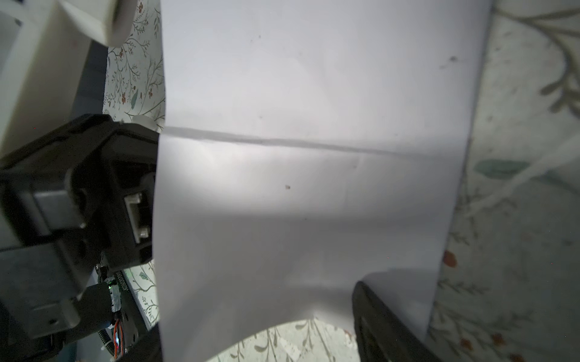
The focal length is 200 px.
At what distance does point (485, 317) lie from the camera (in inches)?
2.93

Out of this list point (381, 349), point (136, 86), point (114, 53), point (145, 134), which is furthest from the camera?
point (114, 53)

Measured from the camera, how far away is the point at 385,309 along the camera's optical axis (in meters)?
0.073

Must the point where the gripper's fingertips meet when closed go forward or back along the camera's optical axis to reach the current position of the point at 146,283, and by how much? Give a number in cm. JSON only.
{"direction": "forward", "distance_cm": 17.4}

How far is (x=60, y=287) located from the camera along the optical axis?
8.0 centimetres

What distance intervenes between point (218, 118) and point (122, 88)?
363 mm

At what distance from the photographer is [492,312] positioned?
7.3 centimetres

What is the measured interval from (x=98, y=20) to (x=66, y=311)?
11.1 centimetres

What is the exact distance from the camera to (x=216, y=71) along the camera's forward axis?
3.24 inches

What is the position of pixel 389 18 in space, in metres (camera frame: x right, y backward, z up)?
(0.040, -0.074, 0.054)

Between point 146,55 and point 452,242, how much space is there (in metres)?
0.359

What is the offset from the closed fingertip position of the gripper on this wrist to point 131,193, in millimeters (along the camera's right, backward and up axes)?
(-70, -3, 43)

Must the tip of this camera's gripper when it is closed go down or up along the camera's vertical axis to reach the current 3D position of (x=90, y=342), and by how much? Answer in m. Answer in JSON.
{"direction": "down", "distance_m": 0.300}

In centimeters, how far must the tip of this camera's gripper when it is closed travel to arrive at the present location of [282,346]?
6.4

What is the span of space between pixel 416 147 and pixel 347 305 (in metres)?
0.077

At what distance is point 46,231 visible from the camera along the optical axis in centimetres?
7.1

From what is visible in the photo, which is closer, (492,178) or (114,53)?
(492,178)

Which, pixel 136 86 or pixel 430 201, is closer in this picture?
pixel 430 201

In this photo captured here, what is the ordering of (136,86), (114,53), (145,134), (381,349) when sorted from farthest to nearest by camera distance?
(114,53) → (136,86) → (145,134) → (381,349)

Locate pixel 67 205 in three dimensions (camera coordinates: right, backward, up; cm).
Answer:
(-7.3, -7.0, -1.0)

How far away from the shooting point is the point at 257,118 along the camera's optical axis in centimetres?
8.0

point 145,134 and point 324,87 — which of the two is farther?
point 145,134

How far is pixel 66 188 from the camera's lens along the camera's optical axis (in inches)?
2.69

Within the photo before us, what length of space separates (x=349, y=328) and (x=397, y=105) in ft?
0.338

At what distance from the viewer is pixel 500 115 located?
7.2 cm

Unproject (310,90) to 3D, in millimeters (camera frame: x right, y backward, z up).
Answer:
(12, -77, 31)
